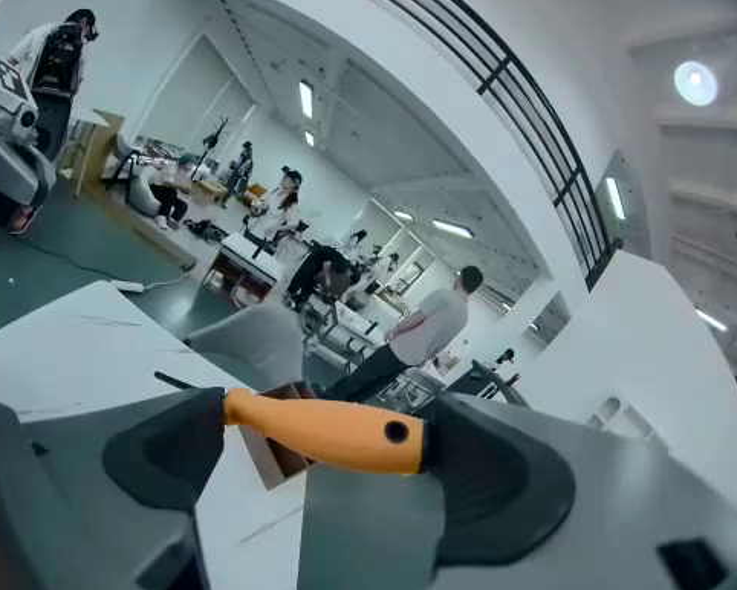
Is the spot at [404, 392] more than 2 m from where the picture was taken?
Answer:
Yes.
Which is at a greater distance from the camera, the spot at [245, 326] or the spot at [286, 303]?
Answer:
The farther one is the spot at [286, 303].
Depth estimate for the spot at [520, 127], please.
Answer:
I'd estimate 1.86 m.
